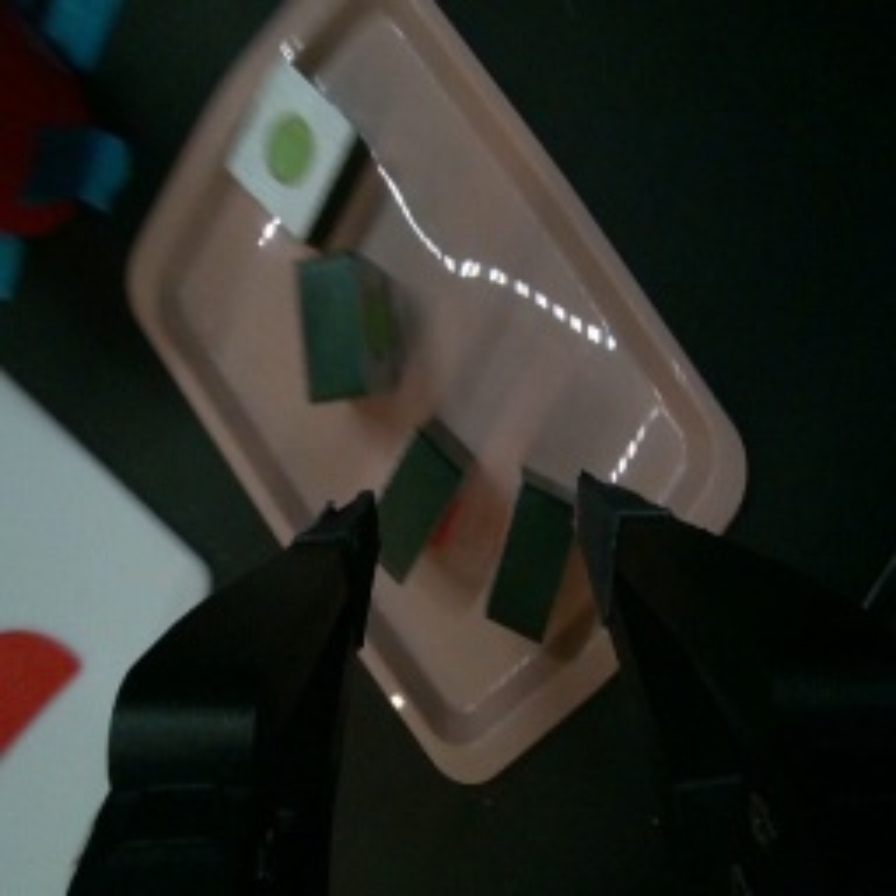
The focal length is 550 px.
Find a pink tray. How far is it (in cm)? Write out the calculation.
Pixel: (533, 341)
Opposite edges: (245, 487), (603, 242)
Size in the image = √((603 − 245)² + (487 − 242)²) = 434 px
True size ≈ 15.3 cm
Distance = focal length × true size / size in the image = 550 × 15.3 / 434 = 19.4 cm
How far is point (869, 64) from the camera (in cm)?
18.6
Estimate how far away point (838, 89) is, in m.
0.188
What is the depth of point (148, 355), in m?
0.229
